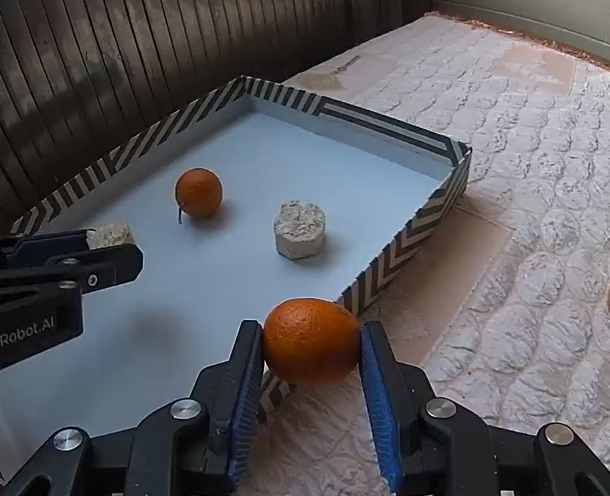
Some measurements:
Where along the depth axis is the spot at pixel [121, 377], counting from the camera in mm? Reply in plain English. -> It's 190 mm away.
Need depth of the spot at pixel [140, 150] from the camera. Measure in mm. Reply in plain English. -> That's 296 mm.
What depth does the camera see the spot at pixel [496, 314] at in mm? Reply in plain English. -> Depth: 191 mm.
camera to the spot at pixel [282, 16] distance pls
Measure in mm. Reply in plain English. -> Looks like 506 mm.
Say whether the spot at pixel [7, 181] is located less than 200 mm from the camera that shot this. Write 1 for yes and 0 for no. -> 0
